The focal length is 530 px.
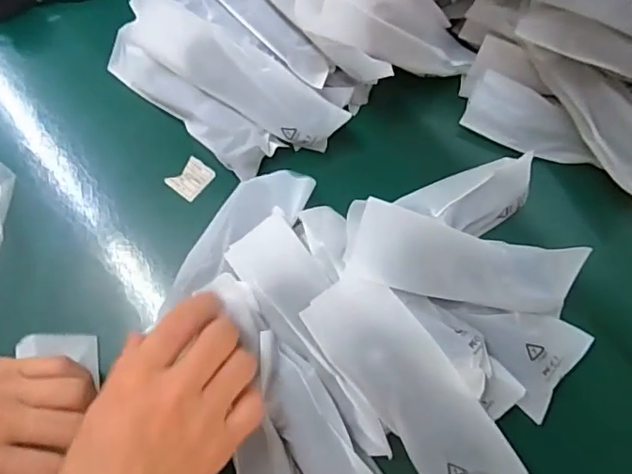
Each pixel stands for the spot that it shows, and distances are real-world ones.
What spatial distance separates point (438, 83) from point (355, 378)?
0.243 m

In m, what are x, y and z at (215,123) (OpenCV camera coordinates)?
(-0.072, -0.082, 0.385)

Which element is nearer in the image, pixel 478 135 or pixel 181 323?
pixel 181 323

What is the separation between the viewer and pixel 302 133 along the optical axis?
1.255ft

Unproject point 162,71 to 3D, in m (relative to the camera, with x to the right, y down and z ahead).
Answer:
(-0.114, -0.122, 0.394)

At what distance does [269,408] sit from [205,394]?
0.198ft

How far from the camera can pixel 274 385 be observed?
328mm

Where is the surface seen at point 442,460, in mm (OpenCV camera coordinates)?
(72, 128, 305)

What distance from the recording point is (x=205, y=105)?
1.272 ft

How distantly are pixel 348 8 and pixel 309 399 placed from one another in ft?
0.778

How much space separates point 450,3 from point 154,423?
1.191 feet

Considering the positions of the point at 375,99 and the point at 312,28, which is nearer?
the point at 312,28

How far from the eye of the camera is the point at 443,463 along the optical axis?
0.305m

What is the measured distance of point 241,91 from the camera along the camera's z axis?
380 mm

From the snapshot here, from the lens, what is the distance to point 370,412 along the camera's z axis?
32.0 cm

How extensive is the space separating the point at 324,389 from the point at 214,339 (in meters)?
0.078

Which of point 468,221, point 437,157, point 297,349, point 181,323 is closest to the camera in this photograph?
point 181,323

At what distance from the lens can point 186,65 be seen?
381 millimetres

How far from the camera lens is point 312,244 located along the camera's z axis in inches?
13.08

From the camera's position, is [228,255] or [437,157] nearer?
[228,255]

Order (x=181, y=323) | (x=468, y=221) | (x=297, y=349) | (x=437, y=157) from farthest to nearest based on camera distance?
(x=437, y=157) → (x=468, y=221) → (x=297, y=349) → (x=181, y=323)

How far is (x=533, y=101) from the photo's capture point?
0.377 meters

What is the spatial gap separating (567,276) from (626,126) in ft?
0.358
